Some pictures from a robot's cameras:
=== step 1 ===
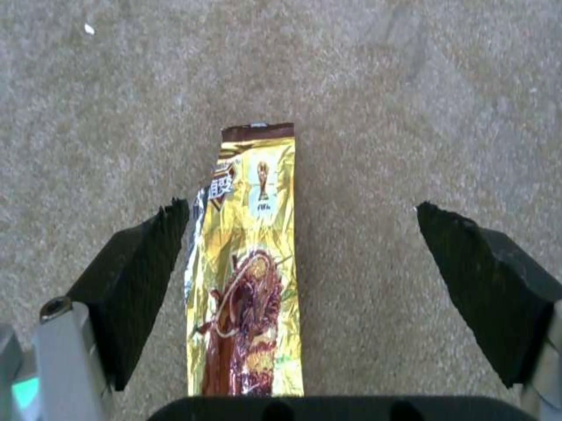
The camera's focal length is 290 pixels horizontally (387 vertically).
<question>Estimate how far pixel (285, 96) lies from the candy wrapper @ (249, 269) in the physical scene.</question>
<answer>distance from the candy wrapper @ (249, 269) to pixel (285, 96) is roughly 10.8 centimetres</answer>
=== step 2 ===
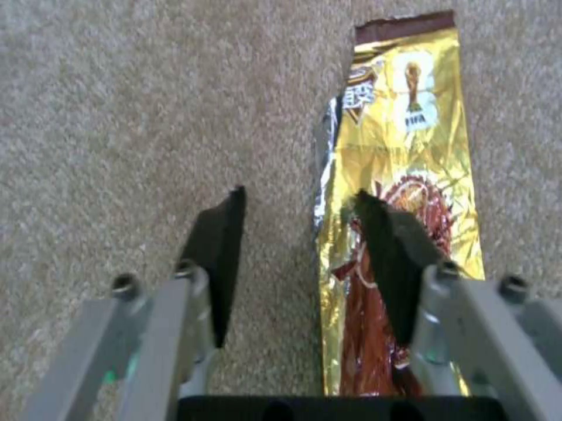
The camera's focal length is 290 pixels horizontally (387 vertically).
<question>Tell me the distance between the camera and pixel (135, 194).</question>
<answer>The distance from the camera to pixel (135, 194) comes out to 14.0 centimetres.</answer>
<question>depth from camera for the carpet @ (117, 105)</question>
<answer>The z-distance from the camera to the carpet @ (117, 105) is 14.8 centimetres.</answer>
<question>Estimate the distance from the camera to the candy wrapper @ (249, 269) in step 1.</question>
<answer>From where the picture was taken, the candy wrapper @ (249, 269) in step 1 is about 17.4 centimetres away.</answer>
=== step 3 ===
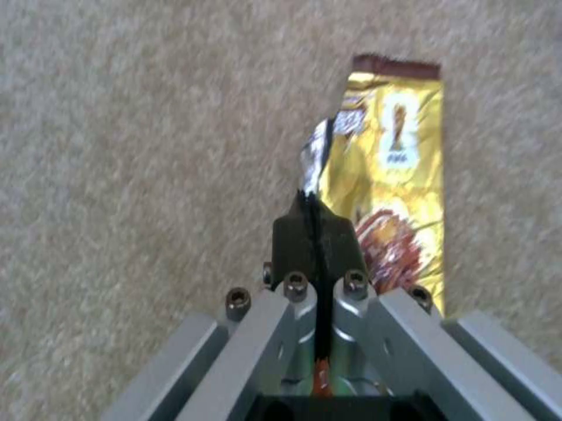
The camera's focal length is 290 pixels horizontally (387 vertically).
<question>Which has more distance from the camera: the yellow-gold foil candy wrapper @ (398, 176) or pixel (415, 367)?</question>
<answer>Between pixel (415, 367) and the yellow-gold foil candy wrapper @ (398, 176), the more distant from the lens is the yellow-gold foil candy wrapper @ (398, 176).</answer>
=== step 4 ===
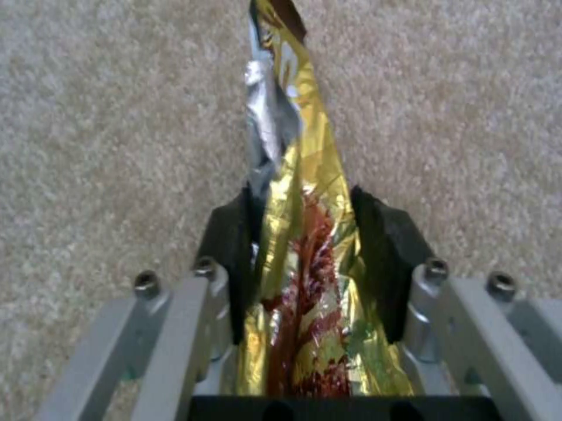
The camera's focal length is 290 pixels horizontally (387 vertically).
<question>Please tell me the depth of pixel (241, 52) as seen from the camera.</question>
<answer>In this image, the depth of pixel (241, 52) is roughly 15.0 centimetres.</answer>
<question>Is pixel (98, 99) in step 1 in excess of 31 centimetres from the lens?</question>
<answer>No</answer>
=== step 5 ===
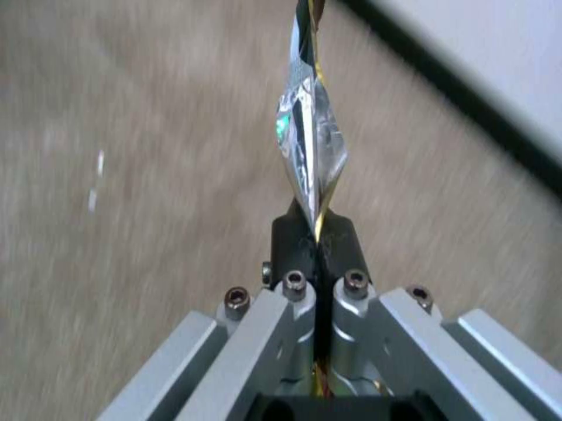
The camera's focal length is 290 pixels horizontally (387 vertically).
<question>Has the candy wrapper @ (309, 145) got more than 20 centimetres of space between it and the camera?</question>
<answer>No</answer>
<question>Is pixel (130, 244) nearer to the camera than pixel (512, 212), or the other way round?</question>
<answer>For pixel (512, 212) versus pixel (130, 244), closer to the camera is pixel (130, 244).</answer>
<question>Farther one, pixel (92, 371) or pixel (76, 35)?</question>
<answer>For pixel (92, 371) versus pixel (76, 35), the deeper object is pixel (76, 35).</answer>
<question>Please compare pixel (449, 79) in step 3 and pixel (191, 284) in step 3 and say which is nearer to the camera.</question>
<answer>Measured from the camera, the closer of pixel (449, 79) in step 3 and pixel (191, 284) in step 3 is pixel (191, 284) in step 3.</answer>
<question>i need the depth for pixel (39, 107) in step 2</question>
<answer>Seen from the camera, pixel (39, 107) in step 2 lies at a depth of 14.4 centimetres.</answer>
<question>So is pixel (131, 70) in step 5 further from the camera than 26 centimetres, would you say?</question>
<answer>Yes</answer>
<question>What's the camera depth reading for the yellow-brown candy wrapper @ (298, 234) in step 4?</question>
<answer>The camera depth at the yellow-brown candy wrapper @ (298, 234) in step 4 is 10.6 centimetres.</answer>
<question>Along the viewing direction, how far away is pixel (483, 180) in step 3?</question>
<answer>The photo places pixel (483, 180) in step 3 at a depth of 16.7 centimetres.</answer>
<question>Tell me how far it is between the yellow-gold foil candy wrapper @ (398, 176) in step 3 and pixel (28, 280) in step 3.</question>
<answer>Taking depth into account, the yellow-gold foil candy wrapper @ (398, 176) in step 3 and pixel (28, 280) in step 3 are 18.8 centimetres apart.</answer>
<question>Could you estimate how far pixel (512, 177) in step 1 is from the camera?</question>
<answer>Pixel (512, 177) in step 1 sits 21.8 centimetres from the camera.</answer>
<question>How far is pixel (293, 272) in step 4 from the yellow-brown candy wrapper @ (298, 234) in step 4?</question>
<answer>The distance of pixel (293, 272) in step 4 from the yellow-brown candy wrapper @ (298, 234) in step 4 is about 1.1 centimetres.</answer>
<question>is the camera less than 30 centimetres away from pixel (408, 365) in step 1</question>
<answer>Yes</answer>
